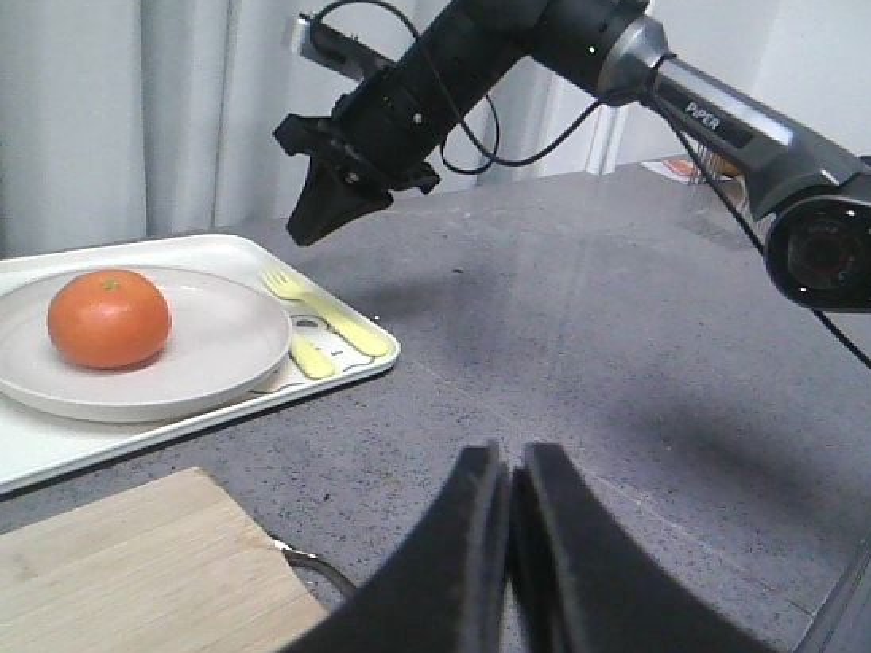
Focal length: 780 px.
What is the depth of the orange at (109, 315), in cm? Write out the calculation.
Actual size ≈ 6.3 cm
Edge pixels: (109, 270), (109, 367)
Size in pixels = 367 - 270 = 97 px
Depth = focal length · actual size / size in pixels = 780 · 6.3 / 97 = 50.7 cm
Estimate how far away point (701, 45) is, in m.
1.369
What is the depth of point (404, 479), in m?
0.484
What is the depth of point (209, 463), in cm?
46.6
